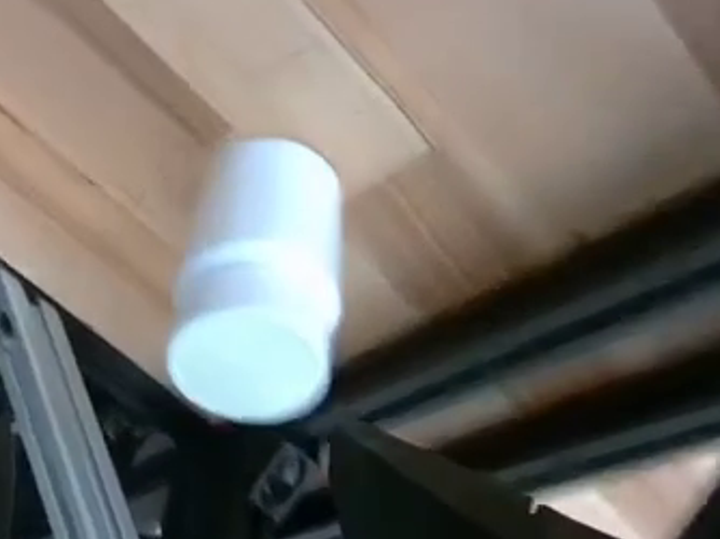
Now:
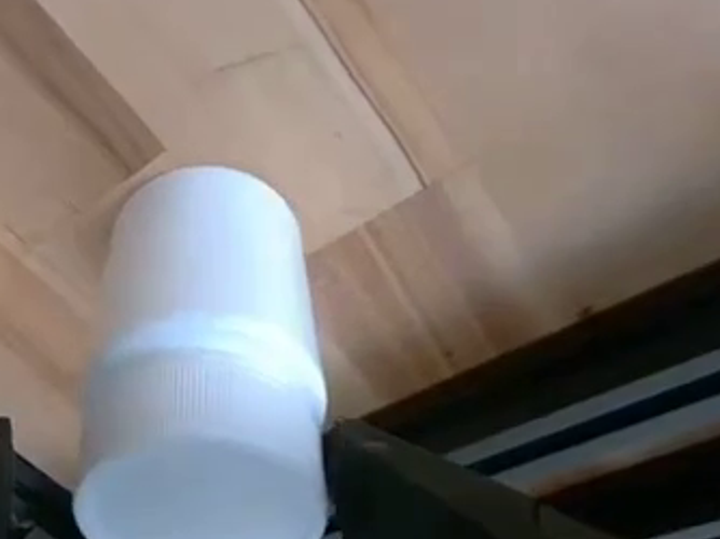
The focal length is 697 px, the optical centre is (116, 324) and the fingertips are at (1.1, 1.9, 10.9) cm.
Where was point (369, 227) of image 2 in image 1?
[392, 179]
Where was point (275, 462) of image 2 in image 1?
[296, 335]
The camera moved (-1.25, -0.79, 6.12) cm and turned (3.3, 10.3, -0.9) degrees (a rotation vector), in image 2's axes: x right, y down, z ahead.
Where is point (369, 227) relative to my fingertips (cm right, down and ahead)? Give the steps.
Match in image 1: (392, 179)
Lens distortion: small
With the camera's turn undone = (392, 179) rotated by (-3.3, -10.3, 0.9) degrees = (255, 230)
Disparity in x = 255 - 369 = -114 px
Pixels from centre = 255 - 116 = 139 px
Depth = (focal length × move right - pixels from centre × move ahead) / disparity = (697 × (-1.25) - 139 × 6.12) / (-114) = (-871.25 - 850.68) / (-114) = -1721.93 / (-114) = 15.1 cm
Right of the camera = (x - centre x) × depth / focal length = (369 - 116) × 15.1 / 697 = 5.5 cm
Down from the camera = (y - centre y) × depth / focal length = (227 - 324) × 15.1 / 697 = -2.1 cm
Offset = (right, down, depth) - fingertips = (5.5, -2.1, 15.1) - (1.1, 1.9, 10.9) = (4.4, -4.0, 4.2) cm
If I closed now, would that point be between the fingertips? no
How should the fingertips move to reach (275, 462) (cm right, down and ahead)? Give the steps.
Match in image 1: (296, 335)
Lens distortion: small
With the camera's turn undone = (296, 335) rotated by (-3.3, -10.3, 0.9) degrees = (167, 376)
Disparity in x = 167 - 275 = -108 px
Pixels from centre = 167 - 116 = 51 px
Depth = (focal length × move right - pixels from centre × move ahead) / disparity = (697 × (-1.25) - 51 × 6.12) / (-108) = (-871.25 - 312.12) / (-108) = -1183.37 / (-108) = 11.0 cm
Right of the camera = (x - centre x) × depth / focal length = (275 - 116) × 11.0 / 697 = 2.5 cm
Down from the camera = (y - centre y) × depth / focal length = (462 - 324) × 11.0 / 697 = 2.2 cm
Offset = (right, down, depth) - fingertips = (2.5, 2.2, 11.0) - (1.1, 1.9, 10.9) = (1.4, 0.3, 0.1) cm
If I closed now, would that point be between the fingertips? yes
